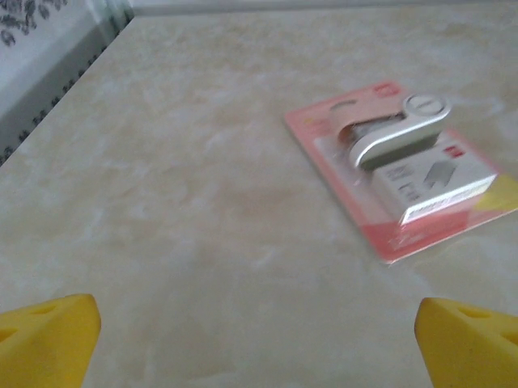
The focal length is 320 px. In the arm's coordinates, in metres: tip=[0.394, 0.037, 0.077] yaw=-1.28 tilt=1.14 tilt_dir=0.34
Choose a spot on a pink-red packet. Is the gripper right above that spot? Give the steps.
Pink-red packet: pixel (405, 174)
Going straight down, the gripper lands at: (269, 363)
Offset right in the picture ≈ 0.081 m
Offset up in the picture ≈ 0.092 m
Picture right, in the arm's axes = (cos(yaw), sin(yaw)) = (cos(-1.28), sin(-1.28)) = (0.287, -0.958)
Picture up, in the arm's axes = (-sin(yaw), cos(yaw)) = (0.958, 0.287)
Move = offset right × picture right + offset up × picture up = 0.081 × (0.287, -0.958) + 0.092 × (0.958, 0.287) = (0.111, -0.051) m
New position = tip + move = (0.394, 0.037) + (0.111, -0.051) = (0.505, -0.014) m
Distance to move = √(0.111² + (-0.051)²) = 0.122 m
Lined up (within 0.02 m)? 0.122 ≥ 0.02, so no
